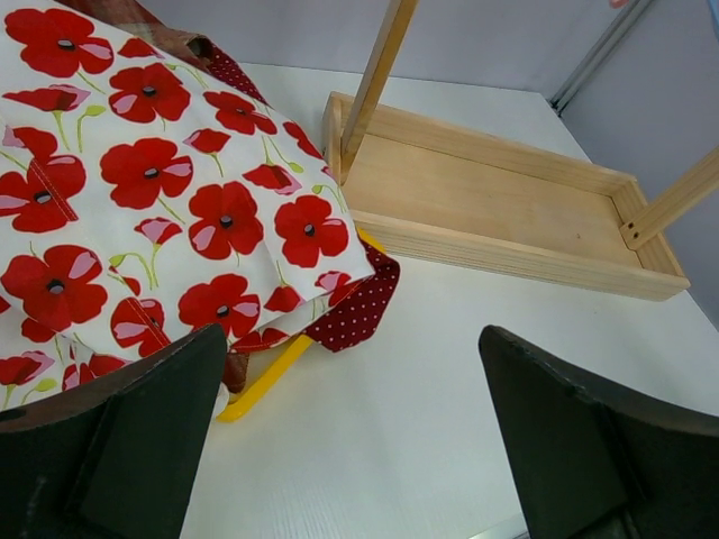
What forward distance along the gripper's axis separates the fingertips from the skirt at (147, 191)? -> approximately 165 millimeters
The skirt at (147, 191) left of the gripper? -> yes
